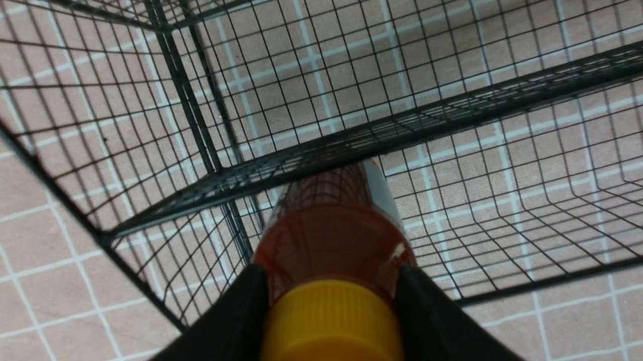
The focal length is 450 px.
Could you estimate how far the bottle at (331, 226) is from the camera?
A) 11.7 cm
B) 8.3 cm
Answer: A
What depth does the camera see point (212, 293) at?
A) 19.8 cm
B) 8.4 cm
C) 12.9 cm
D) 30.3 cm
Answer: D
point (341, 60) vs point (337, 277), which is further away
A) point (341, 60)
B) point (337, 277)
Answer: A
depth of point (585, 147)
A) 15.7 cm
B) 27.0 cm
C) 46.6 cm
Answer: B
Estimate the real-world distance between point (341, 60) and the bottle at (331, 226).
A) 17.3 cm
B) 3.8 cm
C) 36.6 cm
D) 8.1 cm
Answer: A
Next, the distance between point (106, 30) and point (274, 185).
A) 31.9 cm
B) 20.6 cm
Answer: B
